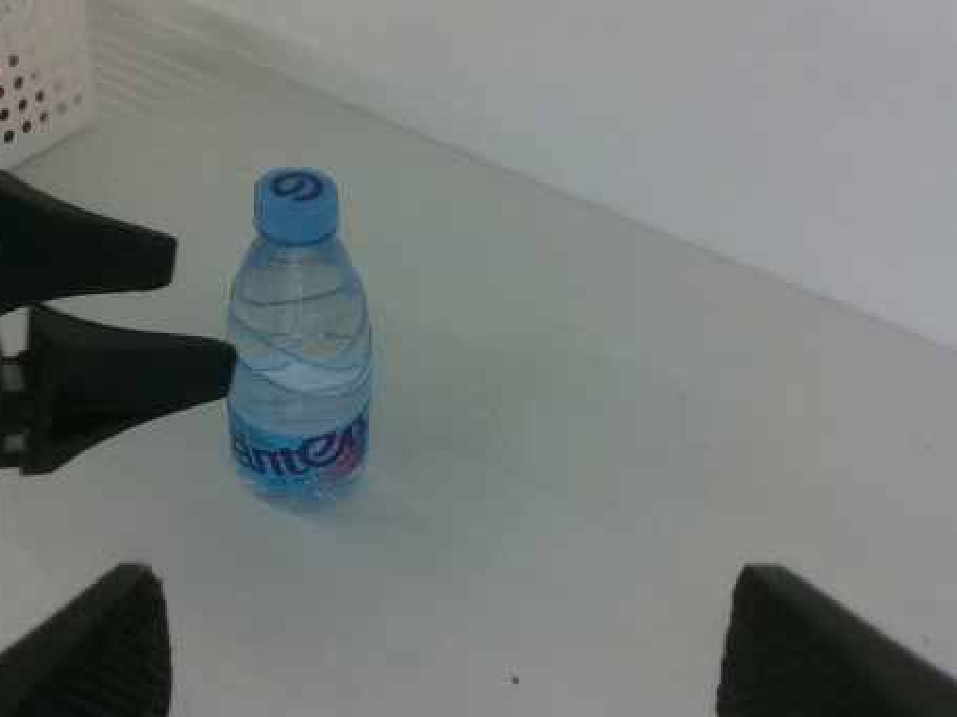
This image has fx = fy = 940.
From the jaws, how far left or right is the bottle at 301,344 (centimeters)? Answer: Left 5 cm
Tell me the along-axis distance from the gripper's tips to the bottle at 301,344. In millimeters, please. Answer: 264 mm
